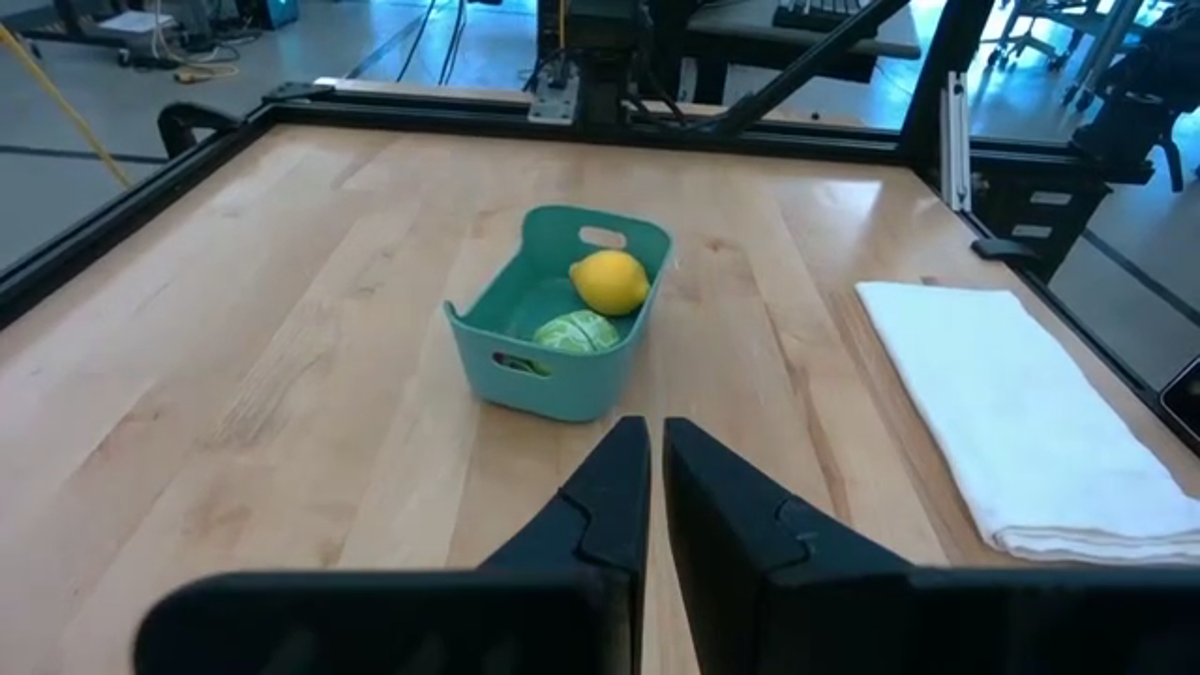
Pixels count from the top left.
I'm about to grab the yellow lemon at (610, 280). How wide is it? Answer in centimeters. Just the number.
4.2
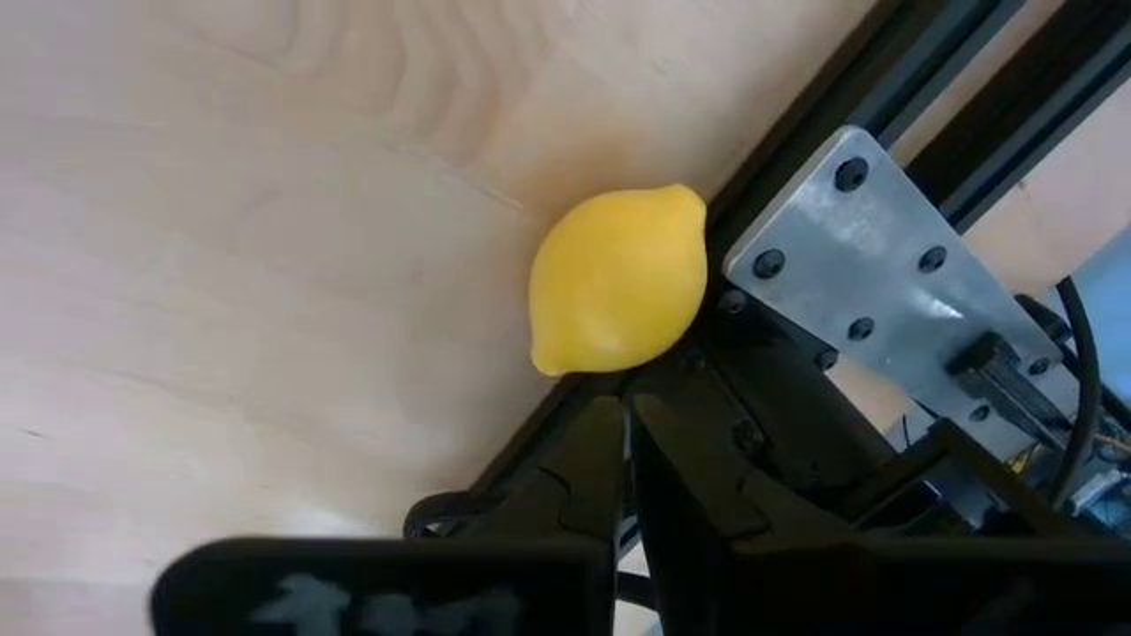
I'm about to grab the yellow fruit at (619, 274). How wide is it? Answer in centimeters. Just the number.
4.7
